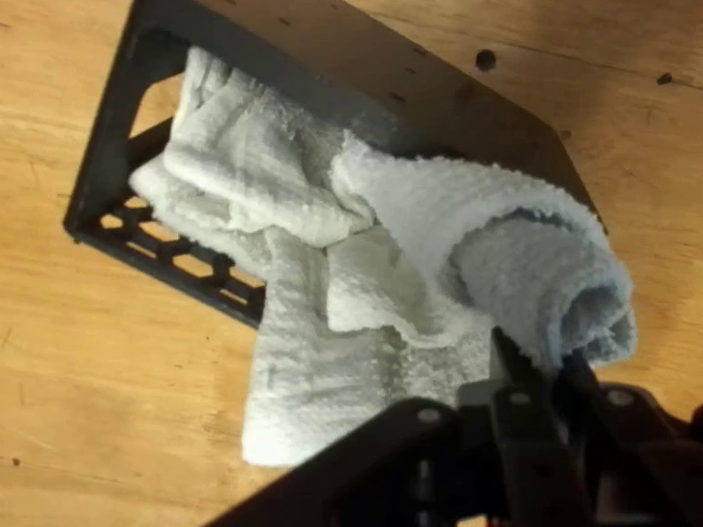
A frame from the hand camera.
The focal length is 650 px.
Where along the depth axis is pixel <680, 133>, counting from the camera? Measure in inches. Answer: 11.1
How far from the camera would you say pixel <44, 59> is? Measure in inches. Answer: 12.4
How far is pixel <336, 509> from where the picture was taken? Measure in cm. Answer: 9.4
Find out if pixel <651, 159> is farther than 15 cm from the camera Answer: yes
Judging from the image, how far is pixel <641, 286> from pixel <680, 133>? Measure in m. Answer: 0.077
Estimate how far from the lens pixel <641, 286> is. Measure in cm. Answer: 31.4
